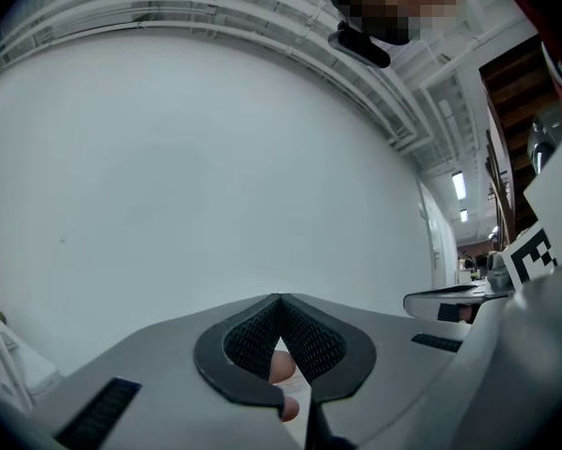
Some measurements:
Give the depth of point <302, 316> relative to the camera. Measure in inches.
3.3 inches or so.
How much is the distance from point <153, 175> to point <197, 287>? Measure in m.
Around 0.345 metres.
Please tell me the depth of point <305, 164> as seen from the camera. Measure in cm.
Roughly 61.5 centimetres.
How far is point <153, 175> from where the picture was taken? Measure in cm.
That's 34.0 centimetres.
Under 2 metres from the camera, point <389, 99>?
Yes
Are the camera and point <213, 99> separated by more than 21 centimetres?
Yes
